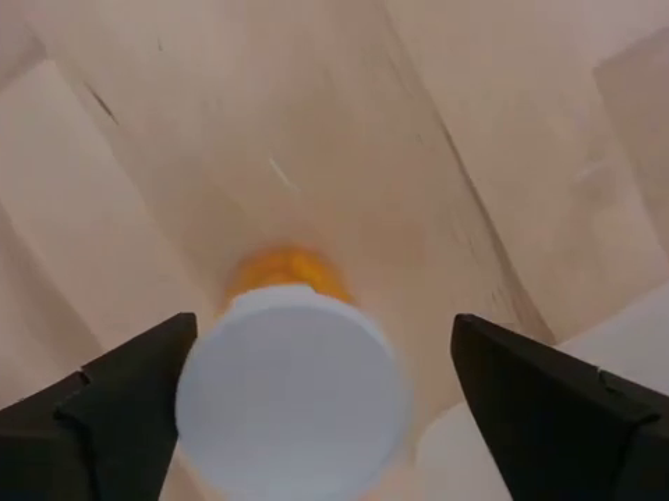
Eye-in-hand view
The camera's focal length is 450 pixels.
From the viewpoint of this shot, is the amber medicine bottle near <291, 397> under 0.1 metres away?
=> yes
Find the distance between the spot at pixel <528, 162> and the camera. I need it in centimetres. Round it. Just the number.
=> 15
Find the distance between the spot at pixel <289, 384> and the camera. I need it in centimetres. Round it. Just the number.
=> 7
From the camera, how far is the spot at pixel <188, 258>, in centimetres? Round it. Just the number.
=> 14
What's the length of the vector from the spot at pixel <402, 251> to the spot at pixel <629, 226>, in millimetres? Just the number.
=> 74
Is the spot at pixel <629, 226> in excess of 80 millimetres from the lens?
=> yes
